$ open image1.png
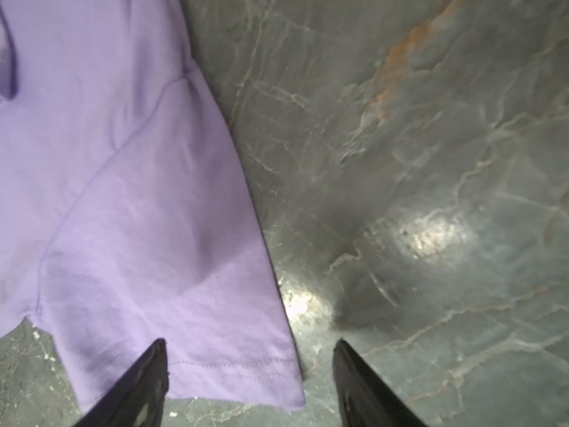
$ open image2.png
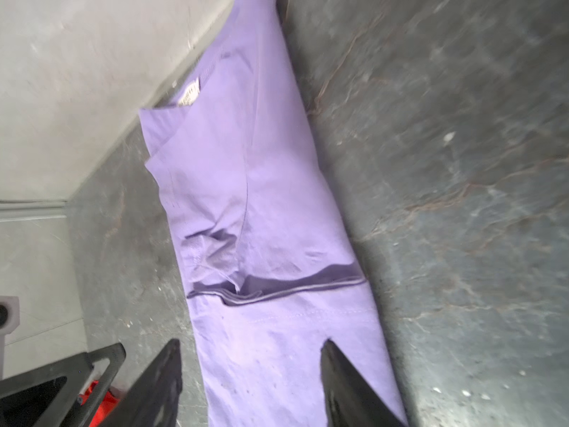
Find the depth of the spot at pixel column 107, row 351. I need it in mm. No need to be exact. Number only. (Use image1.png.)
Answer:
134
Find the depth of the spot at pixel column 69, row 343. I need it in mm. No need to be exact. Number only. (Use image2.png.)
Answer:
540
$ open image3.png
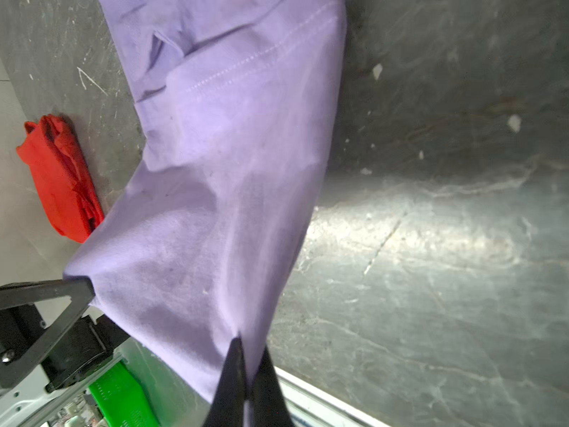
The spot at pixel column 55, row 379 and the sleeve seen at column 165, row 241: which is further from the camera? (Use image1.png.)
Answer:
spot at pixel column 55, row 379
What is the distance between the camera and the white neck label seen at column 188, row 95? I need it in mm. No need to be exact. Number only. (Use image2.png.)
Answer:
246
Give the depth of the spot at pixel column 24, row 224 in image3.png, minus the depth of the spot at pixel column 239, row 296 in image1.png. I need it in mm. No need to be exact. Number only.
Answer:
392
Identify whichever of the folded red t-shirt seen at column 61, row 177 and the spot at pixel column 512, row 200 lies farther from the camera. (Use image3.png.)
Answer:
folded red t-shirt seen at column 61, row 177
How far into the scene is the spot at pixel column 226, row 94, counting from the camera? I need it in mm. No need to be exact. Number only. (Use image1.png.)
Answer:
87
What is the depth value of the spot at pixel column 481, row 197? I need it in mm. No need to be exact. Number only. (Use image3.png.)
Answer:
126
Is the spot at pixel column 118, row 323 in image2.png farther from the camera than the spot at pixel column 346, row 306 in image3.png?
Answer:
Yes
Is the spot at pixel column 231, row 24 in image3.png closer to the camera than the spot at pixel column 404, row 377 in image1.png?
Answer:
No
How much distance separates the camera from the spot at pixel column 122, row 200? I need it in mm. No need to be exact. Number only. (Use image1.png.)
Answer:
105
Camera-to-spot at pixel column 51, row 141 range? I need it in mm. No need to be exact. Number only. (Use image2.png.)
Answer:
330
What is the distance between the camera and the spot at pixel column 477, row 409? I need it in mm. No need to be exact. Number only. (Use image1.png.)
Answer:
109
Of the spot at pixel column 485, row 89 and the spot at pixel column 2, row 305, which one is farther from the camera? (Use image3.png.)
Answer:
spot at pixel column 2, row 305
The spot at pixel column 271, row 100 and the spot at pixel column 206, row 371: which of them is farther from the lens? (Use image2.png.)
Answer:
spot at pixel column 206, row 371
